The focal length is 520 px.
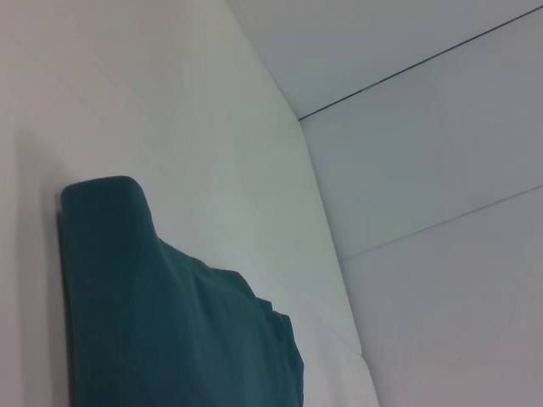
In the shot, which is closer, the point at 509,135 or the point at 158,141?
the point at 158,141

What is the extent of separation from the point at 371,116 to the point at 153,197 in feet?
2.681

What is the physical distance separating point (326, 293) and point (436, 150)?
16.09 inches

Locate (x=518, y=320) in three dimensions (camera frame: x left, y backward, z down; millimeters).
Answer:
(-398, -821, 180)

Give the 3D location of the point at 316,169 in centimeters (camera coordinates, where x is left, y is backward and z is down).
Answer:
(-11.1, -113.6, -8.3)

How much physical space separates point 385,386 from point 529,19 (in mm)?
777

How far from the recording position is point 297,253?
0.734 m

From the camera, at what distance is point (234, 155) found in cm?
63.6

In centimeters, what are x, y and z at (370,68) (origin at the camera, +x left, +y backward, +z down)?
(-22.3, -110.9, -29.7)

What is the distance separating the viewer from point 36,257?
26.0cm

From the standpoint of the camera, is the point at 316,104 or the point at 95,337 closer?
the point at 95,337

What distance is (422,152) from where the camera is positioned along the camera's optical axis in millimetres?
1033

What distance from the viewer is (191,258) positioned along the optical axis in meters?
0.407

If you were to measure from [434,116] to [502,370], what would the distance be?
506mm

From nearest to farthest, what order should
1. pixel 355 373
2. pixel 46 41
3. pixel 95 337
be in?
pixel 95 337
pixel 46 41
pixel 355 373

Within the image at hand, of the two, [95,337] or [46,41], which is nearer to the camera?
[95,337]

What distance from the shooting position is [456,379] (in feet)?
2.689

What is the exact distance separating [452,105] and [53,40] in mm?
871

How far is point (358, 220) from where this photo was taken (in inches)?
40.68

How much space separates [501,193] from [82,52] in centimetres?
77.9

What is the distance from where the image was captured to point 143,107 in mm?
446

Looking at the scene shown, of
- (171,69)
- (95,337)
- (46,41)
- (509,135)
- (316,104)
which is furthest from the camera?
(316,104)

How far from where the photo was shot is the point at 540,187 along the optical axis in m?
0.903
